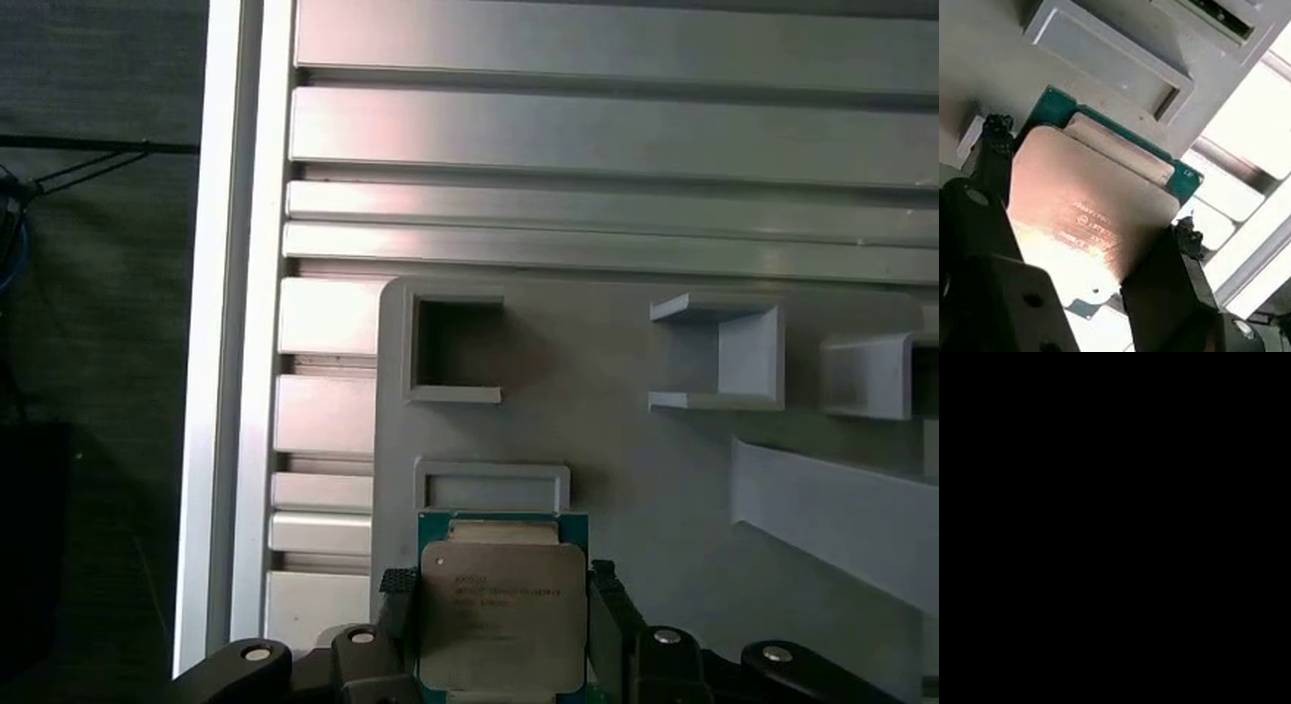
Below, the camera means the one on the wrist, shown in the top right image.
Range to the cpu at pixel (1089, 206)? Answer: ~0.144 m.
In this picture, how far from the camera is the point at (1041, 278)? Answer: ~0.090 m.
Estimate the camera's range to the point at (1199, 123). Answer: ~0.225 m.
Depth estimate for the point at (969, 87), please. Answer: ~0.210 m.
